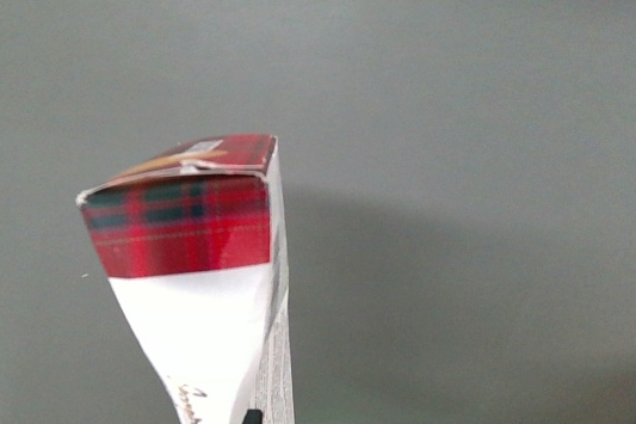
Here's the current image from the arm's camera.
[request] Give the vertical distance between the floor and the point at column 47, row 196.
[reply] Its height is 0.0 cm.
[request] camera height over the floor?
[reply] The camera is at 55.5 cm.
